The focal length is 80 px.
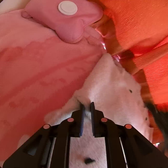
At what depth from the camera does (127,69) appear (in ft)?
0.825

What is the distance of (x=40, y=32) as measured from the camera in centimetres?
13.2

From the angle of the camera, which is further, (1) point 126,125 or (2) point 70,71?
(2) point 70,71

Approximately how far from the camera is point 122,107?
0.158 m

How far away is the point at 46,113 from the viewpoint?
0.108m

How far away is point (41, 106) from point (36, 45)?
11.8cm

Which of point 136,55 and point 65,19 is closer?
point 65,19

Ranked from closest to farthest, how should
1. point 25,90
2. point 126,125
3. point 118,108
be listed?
point 126,125
point 25,90
point 118,108

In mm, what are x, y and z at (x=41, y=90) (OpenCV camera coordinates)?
(-69, 10, 116)

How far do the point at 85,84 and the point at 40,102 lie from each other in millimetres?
81

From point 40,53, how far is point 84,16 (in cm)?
13.2

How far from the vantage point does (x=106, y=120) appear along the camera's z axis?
0.075 metres

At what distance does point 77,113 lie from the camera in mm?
93

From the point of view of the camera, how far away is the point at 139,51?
0.645 feet

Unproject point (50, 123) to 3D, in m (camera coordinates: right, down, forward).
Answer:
(-0.046, 0.054, 0.093)

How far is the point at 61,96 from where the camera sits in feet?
0.436

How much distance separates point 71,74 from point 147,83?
290 millimetres
